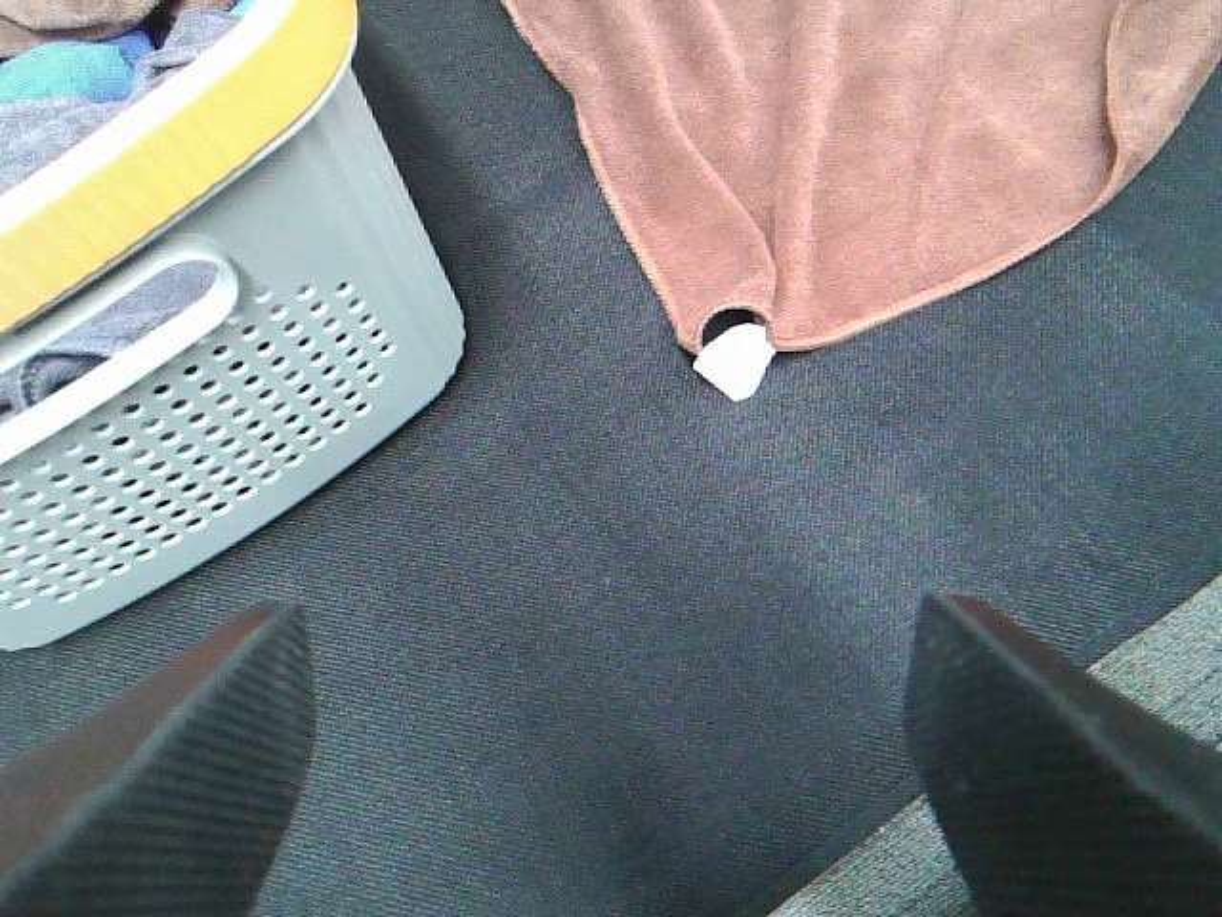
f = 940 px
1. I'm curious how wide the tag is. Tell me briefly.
Around 1 in, I'd say.
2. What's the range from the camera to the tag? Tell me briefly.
Somewhere near 15 in.
